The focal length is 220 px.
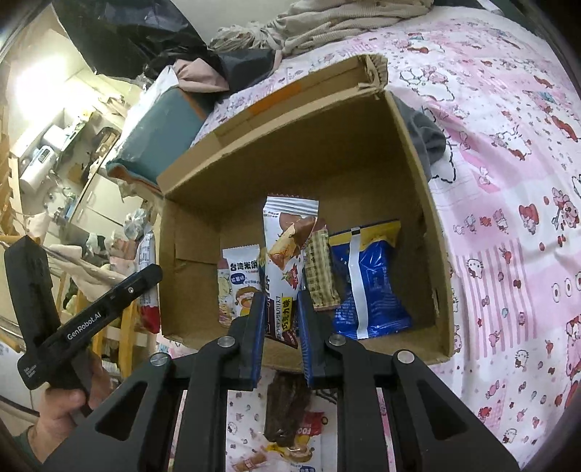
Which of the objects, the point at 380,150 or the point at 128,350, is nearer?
the point at 380,150

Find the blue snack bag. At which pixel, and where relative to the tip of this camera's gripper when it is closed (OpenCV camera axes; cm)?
(367, 283), offset (6.7, -0.3, 3.7)

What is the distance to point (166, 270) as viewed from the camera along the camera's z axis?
0.25 m

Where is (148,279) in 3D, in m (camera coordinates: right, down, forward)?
(-0.120, 0.034, 0.175)

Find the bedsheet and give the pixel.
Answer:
(508, 203)

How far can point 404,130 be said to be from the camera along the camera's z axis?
0.11 meters

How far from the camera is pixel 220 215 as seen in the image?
335 mm

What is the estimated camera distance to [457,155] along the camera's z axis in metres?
0.19

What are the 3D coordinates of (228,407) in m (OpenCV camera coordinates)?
(-0.071, 0.224, 0.236)

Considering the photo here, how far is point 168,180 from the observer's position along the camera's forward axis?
0.28 metres

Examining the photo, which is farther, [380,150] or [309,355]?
[380,150]

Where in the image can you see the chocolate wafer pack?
(287,254)

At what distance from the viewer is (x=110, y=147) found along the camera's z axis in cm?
203.4

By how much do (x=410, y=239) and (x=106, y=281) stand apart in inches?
65.89

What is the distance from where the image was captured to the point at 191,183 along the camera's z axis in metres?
0.24

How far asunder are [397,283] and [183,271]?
25.2 cm

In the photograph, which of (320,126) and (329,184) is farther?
(329,184)

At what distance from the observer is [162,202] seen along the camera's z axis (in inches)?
10.45

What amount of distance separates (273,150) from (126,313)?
1.63 meters

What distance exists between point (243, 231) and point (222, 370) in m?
0.26
